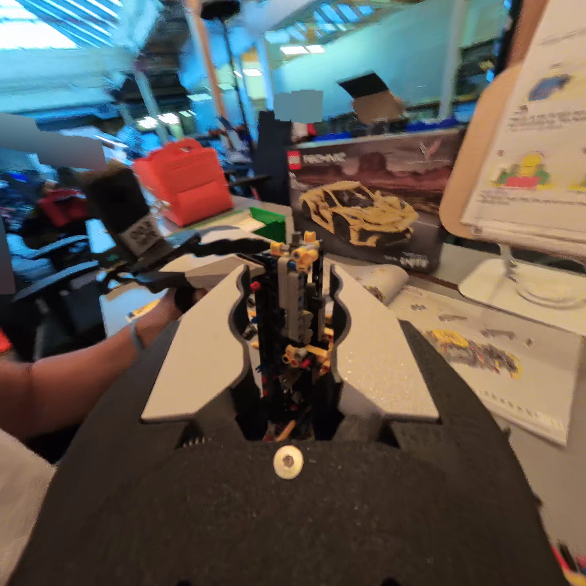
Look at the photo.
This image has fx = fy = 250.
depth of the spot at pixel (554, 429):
26.6 centimeters
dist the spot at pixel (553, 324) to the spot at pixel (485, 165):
26.3 centimeters
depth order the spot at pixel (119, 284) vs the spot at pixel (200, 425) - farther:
The spot at pixel (119, 284)
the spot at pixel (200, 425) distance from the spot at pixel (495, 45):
460.2 centimeters
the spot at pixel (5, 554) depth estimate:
21.3 centimeters
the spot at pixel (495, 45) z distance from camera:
280.8 centimeters
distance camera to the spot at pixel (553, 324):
37.2 centimeters
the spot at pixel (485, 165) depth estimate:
37.5 centimeters
